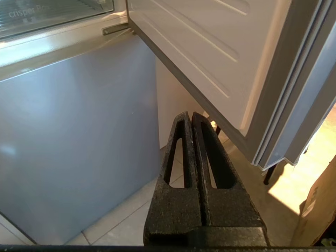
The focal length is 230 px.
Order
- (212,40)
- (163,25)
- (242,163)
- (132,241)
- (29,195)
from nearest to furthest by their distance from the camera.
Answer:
(212,40) < (163,25) < (29,195) < (132,241) < (242,163)

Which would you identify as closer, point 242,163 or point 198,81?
point 198,81

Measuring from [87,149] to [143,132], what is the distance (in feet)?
0.85

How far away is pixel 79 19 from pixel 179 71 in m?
0.36

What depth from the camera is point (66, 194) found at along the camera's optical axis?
0.83m

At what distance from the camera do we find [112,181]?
99.2 cm

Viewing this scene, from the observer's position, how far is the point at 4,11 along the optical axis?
0.51 meters

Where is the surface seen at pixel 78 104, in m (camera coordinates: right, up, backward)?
(-0.272, 0.064, -0.679)

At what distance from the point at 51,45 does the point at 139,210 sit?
82.0 centimetres

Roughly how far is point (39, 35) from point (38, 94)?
15.6 centimetres

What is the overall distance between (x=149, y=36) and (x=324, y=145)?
1.45 metres

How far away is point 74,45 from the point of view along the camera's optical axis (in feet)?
2.08

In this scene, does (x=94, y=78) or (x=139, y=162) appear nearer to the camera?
(x=94, y=78)

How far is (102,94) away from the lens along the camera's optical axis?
2.375 ft

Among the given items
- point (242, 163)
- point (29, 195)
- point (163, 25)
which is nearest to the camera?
point (163, 25)

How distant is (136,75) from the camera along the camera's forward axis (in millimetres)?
790

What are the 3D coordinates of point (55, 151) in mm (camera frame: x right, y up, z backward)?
(-352, -82, -703)

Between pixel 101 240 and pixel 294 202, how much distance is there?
3.337 ft

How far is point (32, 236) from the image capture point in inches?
32.49

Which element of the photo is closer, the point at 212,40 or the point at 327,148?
the point at 212,40

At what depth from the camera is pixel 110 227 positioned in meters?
1.05

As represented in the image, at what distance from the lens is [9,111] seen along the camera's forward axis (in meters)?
0.55

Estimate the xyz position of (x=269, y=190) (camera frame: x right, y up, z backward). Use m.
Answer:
(0.580, -0.369, -1.249)
